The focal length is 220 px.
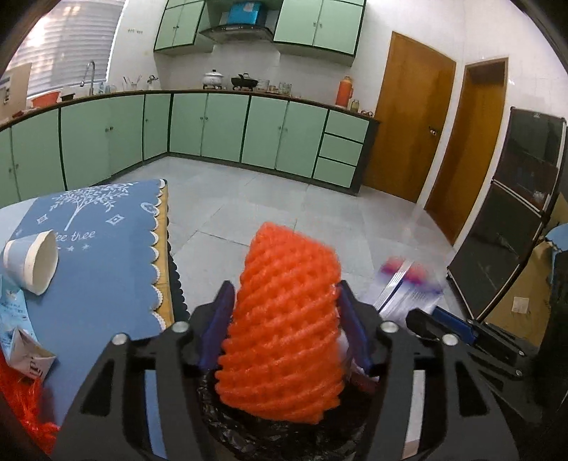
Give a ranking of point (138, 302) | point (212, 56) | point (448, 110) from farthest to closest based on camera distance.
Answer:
point (212, 56) > point (448, 110) > point (138, 302)

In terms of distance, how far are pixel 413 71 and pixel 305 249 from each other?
284.5 cm

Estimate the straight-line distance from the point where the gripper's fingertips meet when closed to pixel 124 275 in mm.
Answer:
174

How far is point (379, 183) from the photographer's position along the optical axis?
2461 mm

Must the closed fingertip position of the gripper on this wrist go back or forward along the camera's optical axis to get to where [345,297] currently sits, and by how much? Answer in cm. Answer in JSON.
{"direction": "back", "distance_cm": 2.8}

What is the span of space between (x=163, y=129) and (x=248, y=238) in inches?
71.55

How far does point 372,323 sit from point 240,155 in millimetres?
2202

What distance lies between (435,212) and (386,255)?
150.5cm

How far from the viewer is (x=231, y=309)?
0.347 ft

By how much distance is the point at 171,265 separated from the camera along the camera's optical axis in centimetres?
51.9

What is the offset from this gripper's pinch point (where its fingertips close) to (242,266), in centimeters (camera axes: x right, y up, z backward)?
(-19.6, -11.9, -83.3)

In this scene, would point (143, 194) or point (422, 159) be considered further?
point (422, 159)

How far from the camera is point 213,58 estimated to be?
1.964m

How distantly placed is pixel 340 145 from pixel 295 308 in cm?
198.5

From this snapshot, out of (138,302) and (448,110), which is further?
(448,110)

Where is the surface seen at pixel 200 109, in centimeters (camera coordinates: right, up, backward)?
(-88.0, 126.8, -186.6)

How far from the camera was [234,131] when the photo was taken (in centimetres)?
193.8

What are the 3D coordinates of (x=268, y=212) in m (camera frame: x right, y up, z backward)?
(-0.118, 0.133, -1.433)

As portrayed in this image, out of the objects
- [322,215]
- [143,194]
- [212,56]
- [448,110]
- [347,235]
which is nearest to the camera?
[143,194]

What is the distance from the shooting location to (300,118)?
69.98 inches

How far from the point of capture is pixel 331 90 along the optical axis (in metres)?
2.019

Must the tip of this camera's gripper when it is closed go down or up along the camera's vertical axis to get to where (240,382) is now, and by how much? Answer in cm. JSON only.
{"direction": "down", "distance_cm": 3.3}

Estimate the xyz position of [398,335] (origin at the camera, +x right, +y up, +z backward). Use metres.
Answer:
(0.043, -0.039, -0.069)

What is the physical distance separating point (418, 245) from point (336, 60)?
201.4 cm

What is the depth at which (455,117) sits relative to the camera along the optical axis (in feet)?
5.558

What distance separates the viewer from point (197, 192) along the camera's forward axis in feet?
4.926
